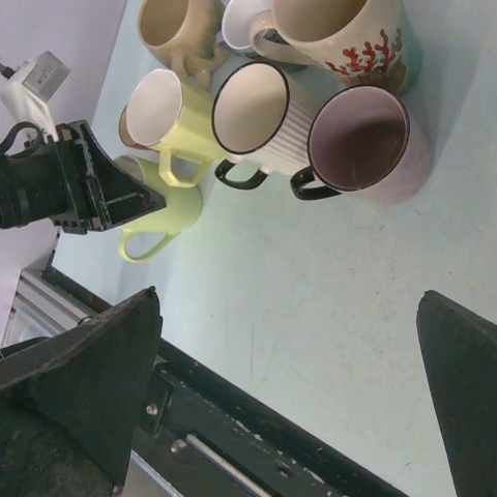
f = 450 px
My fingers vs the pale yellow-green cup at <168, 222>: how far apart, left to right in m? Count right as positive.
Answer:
-0.145
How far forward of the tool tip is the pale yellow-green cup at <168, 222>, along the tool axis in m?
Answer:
0.277
